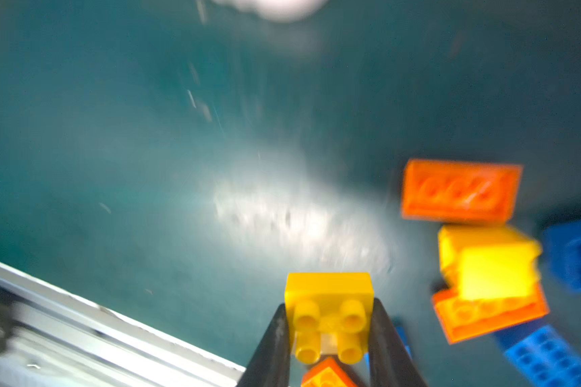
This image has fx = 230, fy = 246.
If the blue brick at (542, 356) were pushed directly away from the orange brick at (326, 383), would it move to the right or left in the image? right
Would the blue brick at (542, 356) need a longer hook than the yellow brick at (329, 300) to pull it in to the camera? yes
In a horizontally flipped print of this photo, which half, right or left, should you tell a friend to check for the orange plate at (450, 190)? left
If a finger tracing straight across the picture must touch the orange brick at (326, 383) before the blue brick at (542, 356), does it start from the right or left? left
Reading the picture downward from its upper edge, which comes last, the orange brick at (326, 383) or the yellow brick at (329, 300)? the orange brick
